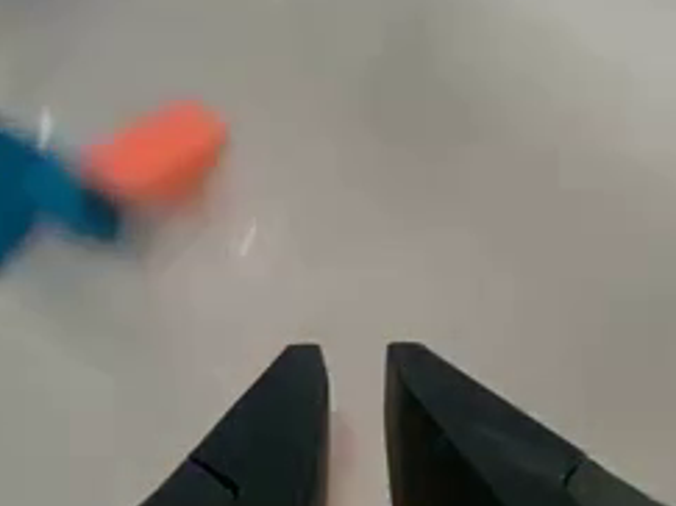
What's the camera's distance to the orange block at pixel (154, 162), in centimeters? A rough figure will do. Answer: 33
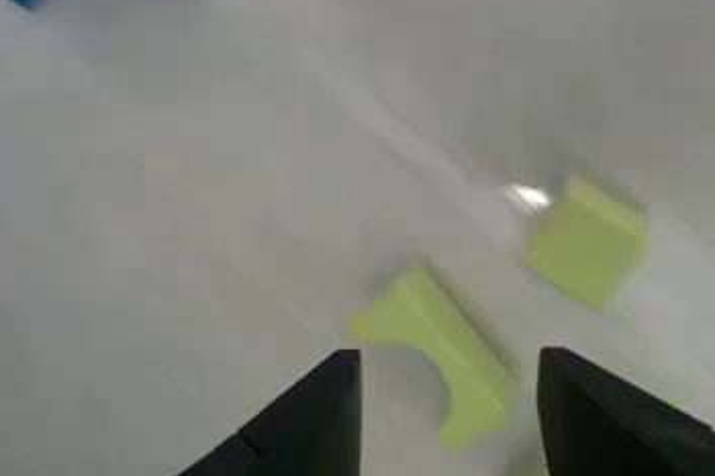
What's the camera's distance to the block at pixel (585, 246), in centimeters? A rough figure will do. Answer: 21
